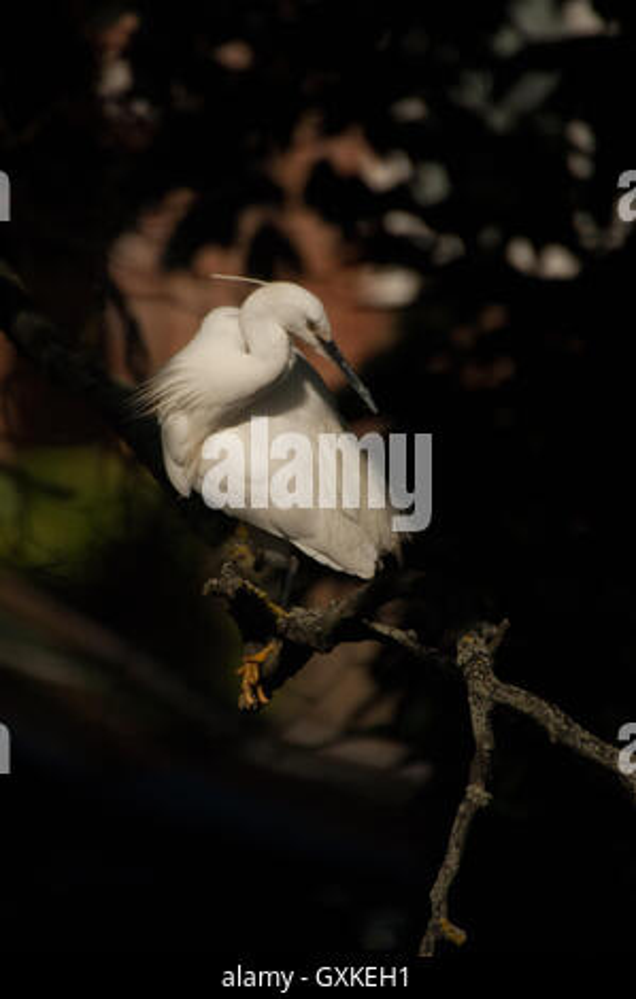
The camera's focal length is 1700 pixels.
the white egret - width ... 0.7 feet
